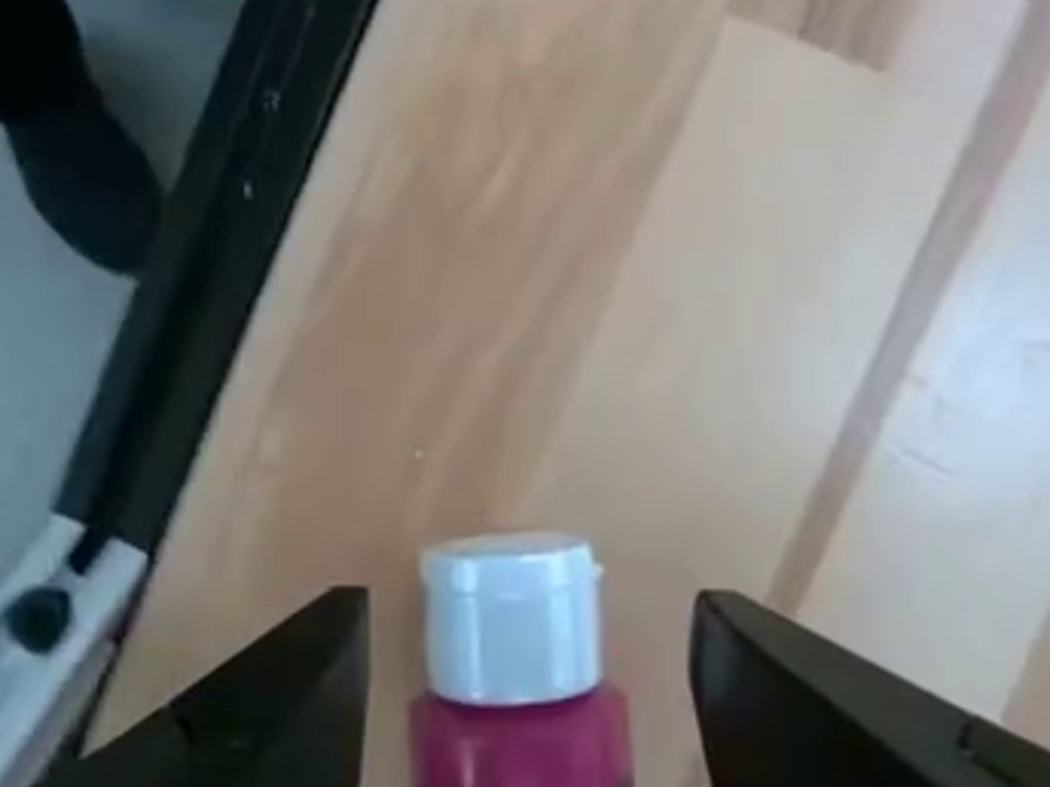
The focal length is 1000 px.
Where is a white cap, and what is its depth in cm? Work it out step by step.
Pixel: (511, 581)
Opposite edges: (427, 624), (595, 616)
Size in pixels = √((595 − 427)² + (624 − 616)²) = 168 px
Real size ≈ 2.3 cm
Distance from the camera = focal length × real size ÷ size in pixels = 1000 × 2.3 ÷ 168 = 13.7 cm
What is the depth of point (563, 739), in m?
0.135
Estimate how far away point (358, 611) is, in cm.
10.0
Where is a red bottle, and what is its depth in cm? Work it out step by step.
Pixel: (517, 715)
Opposite edges: (417, 776), (630, 764)
Size in pixels = √((630 − 417)² + (776 − 764)²) = 213 px
Real size ≈ 3.0 cm
Distance from the camera = focal length × real size ÷ size in pixels = 1000 × 3.0 ÷ 213 = 14.1 cm
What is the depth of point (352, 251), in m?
0.164
